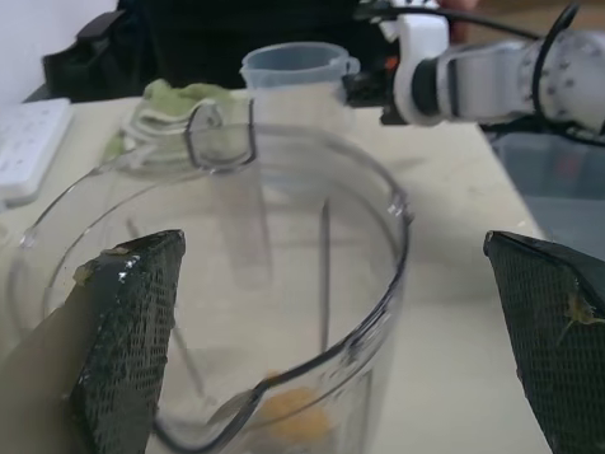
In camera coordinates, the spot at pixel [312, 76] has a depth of 17.3 inches.
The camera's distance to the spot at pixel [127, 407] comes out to 2.7 inches.
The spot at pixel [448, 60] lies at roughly 14.4 inches from the camera.
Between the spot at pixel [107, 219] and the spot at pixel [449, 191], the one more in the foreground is the spot at pixel [107, 219].
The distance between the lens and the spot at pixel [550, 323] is 3.1 inches.
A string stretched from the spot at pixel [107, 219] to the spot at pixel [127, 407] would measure 5.7 inches.
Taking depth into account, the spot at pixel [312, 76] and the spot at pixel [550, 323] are 15.5 inches apart.
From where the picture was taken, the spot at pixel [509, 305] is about 3.7 inches away.
